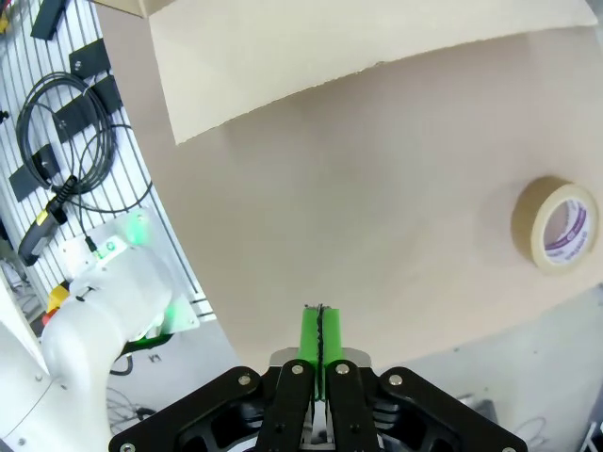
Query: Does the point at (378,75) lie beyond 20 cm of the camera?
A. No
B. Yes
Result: B. Yes
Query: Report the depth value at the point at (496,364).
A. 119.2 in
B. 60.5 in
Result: B. 60.5 in
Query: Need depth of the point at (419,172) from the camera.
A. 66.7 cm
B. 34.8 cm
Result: B. 34.8 cm
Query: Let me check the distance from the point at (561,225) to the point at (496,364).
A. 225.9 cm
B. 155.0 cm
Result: B. 155.0 cm
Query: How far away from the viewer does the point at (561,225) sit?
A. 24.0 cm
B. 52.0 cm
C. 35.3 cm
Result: C. 35.3 cm
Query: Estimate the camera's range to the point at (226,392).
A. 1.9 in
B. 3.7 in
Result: B. 3.7 in
